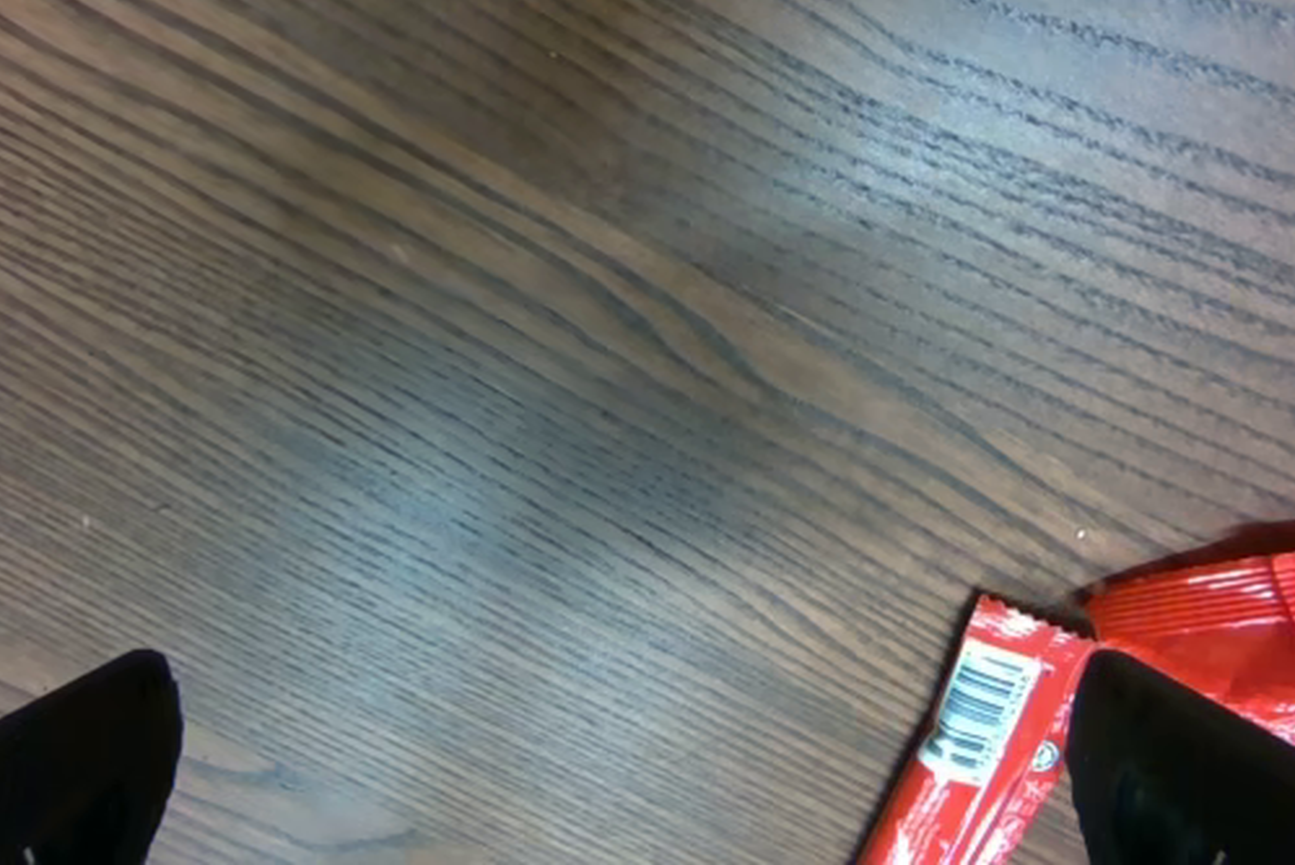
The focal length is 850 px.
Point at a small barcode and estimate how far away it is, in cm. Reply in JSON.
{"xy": [990, 684], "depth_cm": 18.6}
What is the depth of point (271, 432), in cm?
17.9
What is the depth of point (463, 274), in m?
0.16
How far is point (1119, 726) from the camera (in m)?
0.08
